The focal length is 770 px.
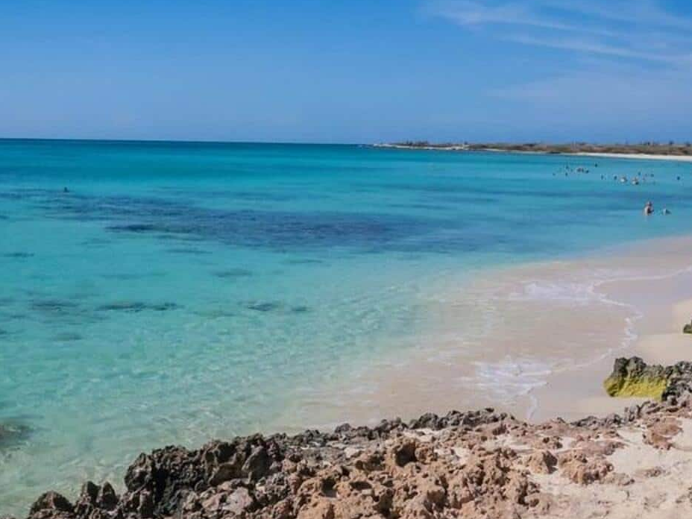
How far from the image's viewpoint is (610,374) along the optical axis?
10.3 m

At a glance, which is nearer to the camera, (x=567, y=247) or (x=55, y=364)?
(x=55, y=364)

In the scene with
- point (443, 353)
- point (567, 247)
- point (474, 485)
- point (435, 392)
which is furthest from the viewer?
point (567, 247)

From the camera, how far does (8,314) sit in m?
13.8

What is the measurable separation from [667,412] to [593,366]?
11.1 ft

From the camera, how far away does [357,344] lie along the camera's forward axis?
39.8 ft

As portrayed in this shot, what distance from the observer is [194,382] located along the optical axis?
406 inches

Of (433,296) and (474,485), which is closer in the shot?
(474,485)

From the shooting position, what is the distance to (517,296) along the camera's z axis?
15.8 metres

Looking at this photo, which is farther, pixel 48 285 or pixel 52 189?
pixel 52 189

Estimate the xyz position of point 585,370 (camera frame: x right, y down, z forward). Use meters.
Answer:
(3.28, 1.51, 10.71)

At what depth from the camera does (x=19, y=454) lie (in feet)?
26.0

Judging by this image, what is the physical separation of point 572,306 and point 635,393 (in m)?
5.42

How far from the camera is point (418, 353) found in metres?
11.7

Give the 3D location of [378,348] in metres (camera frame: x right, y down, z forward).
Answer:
(0.50, 1.37, 11.93)

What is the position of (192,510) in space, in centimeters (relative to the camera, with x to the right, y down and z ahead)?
(-111, 181, 562)

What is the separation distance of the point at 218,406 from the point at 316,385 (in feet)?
4.60

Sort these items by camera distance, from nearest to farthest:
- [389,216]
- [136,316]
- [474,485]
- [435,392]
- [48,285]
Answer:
[474,485]
[435,392]
[136,316]
[48,285]
[389,216]

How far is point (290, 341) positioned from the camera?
12.3m

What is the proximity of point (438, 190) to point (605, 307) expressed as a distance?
126 feet

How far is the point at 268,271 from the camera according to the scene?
18642 mm

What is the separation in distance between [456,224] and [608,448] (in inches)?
947

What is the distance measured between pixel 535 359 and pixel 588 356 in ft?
2.78
